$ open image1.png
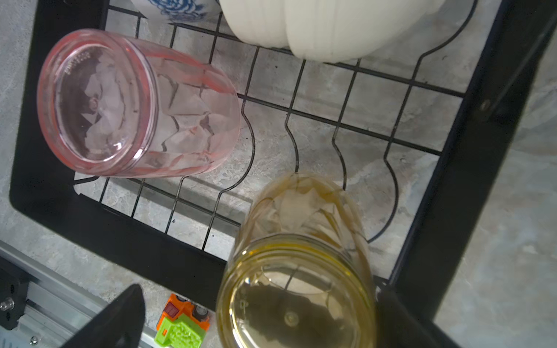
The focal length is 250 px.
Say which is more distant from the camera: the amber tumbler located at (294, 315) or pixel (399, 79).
pixel (399, 79)

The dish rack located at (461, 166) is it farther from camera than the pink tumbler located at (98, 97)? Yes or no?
Yes

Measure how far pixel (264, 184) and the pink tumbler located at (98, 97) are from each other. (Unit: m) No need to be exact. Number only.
0.13

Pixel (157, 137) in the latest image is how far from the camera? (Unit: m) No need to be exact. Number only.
0.11

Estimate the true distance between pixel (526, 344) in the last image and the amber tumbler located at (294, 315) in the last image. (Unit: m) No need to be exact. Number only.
0.21

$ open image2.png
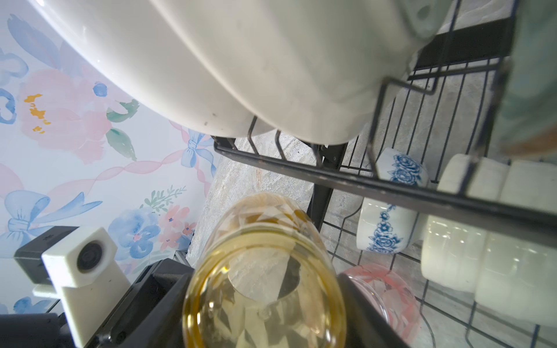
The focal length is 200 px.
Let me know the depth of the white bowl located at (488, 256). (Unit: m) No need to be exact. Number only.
0.13

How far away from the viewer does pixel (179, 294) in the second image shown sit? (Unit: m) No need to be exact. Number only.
0.08

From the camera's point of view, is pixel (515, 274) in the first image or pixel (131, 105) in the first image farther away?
pixel (515, 274) in the first image

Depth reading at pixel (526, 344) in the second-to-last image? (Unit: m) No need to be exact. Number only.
0.20

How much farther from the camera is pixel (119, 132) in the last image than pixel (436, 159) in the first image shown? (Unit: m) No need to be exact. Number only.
0.31

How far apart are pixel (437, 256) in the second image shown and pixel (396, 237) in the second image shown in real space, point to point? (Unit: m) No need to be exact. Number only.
0.03

